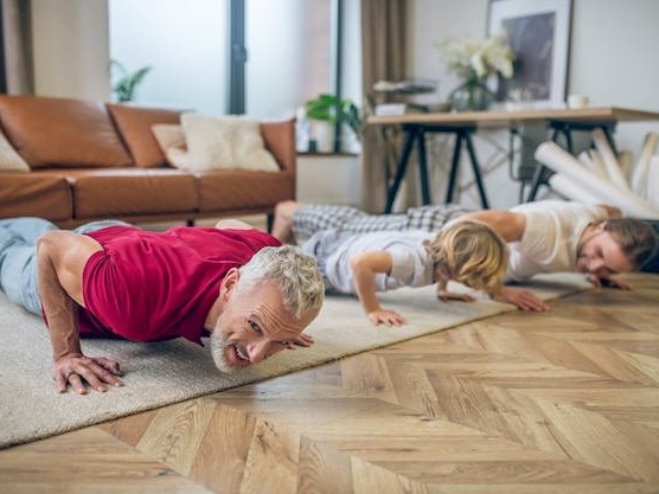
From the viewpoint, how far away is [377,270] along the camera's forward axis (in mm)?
2119

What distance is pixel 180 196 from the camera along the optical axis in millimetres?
3493

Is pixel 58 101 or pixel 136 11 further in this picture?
pixel 136 11

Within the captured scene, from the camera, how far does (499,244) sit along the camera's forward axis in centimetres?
206

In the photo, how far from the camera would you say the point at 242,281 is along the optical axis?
133 cm

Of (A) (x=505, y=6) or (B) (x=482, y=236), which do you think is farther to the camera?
(A) (x=505, y=6)

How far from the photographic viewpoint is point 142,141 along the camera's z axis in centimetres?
394

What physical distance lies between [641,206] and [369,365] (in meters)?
2.07

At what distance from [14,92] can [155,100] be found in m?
1.25

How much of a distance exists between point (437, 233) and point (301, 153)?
3.58 m

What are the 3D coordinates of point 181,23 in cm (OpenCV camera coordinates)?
(-113, -172, 499)

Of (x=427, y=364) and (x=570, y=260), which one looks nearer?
(x=427, y=364)

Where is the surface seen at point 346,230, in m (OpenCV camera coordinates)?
(0.07, -0.07, 2.75)

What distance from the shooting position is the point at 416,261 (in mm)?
2110

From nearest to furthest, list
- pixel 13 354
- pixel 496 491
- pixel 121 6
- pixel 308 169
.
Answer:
1. pixel 496 491
2. pixel 13 354
3. pixel 121 6
4. pixel 308 169

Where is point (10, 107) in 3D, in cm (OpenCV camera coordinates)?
(-171, -75, 347)

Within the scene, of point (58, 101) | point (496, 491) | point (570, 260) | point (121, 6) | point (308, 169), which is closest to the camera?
point (496, 491)

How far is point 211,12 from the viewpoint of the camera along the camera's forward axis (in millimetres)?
5151

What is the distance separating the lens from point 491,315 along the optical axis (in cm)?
226

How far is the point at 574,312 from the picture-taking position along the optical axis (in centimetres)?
237

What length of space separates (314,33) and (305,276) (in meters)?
5.07

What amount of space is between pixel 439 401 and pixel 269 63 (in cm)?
463

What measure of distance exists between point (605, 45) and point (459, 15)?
1.38 meters
